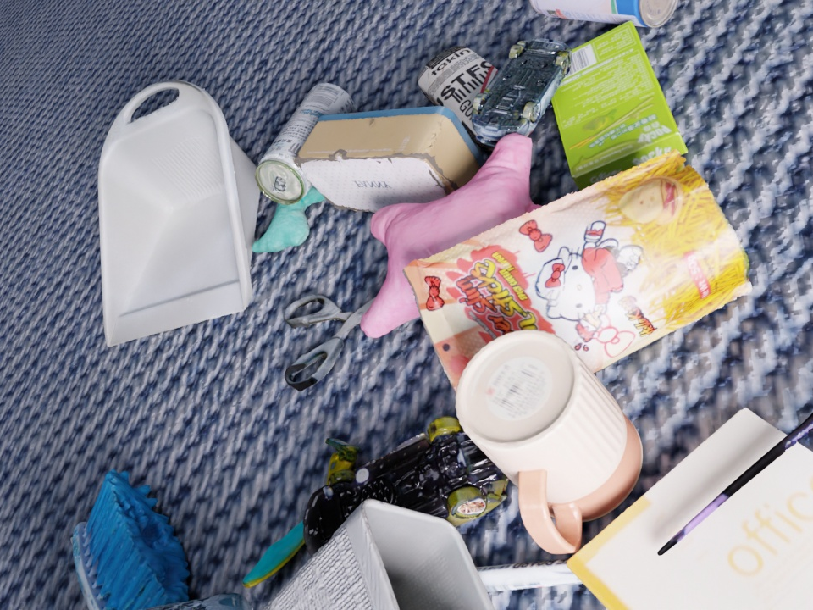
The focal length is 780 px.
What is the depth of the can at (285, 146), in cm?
82.5
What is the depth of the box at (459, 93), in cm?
74.0
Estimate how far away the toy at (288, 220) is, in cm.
81.9
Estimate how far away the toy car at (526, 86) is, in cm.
67.0
